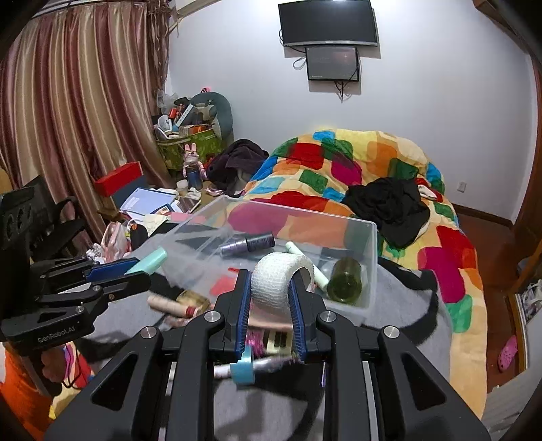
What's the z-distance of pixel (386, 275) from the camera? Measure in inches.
The depth is 10.2 in.
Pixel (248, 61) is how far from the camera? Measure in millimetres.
Close to 1419 mm.
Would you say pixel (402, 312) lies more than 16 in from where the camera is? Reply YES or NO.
NO
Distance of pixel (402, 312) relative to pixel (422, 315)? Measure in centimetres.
Straight line: 3.1 cm.
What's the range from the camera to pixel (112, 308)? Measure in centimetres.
23.0 cm from the camera.
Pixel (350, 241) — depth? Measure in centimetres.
I'd estimate 29.8 cm.
